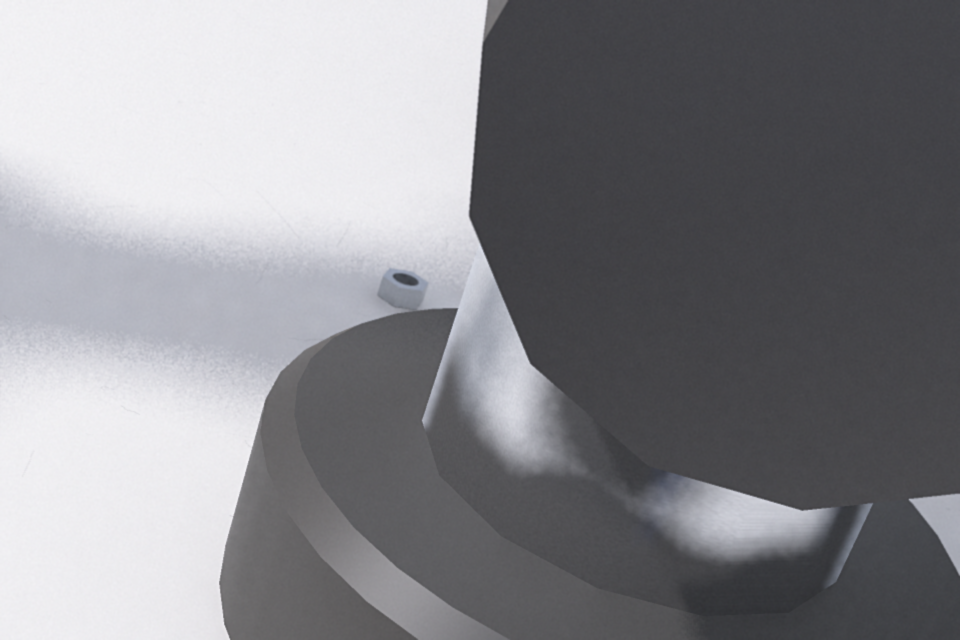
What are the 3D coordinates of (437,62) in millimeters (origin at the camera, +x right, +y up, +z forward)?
(-14, 87, 539)

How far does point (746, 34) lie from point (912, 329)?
0.039 m

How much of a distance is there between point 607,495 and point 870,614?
47mm

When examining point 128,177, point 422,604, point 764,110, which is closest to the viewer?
point 764,110

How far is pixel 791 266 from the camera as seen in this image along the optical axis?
0.176 meters

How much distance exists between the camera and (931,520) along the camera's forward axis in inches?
13.33

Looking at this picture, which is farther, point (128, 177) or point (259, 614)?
point (128, 177)

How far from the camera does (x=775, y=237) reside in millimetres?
174

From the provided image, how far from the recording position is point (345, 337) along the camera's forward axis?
0.254 meters

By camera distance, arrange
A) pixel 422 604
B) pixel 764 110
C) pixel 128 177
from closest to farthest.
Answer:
pixel 764 110 → pixel 422 604 → pixel 128 177

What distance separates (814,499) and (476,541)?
1.88 inches

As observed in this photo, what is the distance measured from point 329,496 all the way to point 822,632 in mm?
70

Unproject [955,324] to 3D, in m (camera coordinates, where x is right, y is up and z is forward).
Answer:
(0.053, -0.001, 0.178)

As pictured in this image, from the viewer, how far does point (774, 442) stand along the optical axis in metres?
0.185

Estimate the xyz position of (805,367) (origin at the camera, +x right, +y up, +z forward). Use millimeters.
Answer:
(37, -5, 181)

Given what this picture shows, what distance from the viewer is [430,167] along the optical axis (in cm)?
44.3

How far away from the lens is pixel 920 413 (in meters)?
0.183

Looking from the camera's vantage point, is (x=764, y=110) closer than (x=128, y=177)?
Yes

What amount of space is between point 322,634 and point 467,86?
13.34 inches

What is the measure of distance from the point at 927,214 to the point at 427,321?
0.113 metres

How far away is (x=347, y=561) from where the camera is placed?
204 mm

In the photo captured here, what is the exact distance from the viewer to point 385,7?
0.583m

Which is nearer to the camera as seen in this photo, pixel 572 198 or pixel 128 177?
pixel 572 198
